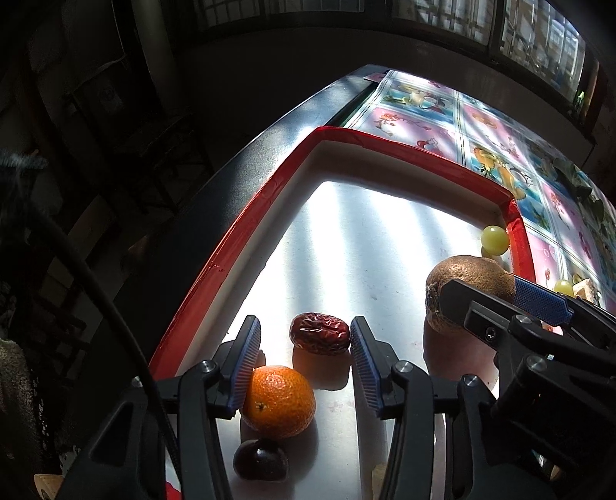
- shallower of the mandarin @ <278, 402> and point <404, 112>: mandarin @ <278, 402>
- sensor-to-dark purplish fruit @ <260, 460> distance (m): 0.078
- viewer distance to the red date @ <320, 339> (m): 0.113
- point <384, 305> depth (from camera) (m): 0.138
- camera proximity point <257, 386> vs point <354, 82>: point <257, 386>
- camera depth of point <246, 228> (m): 0.150
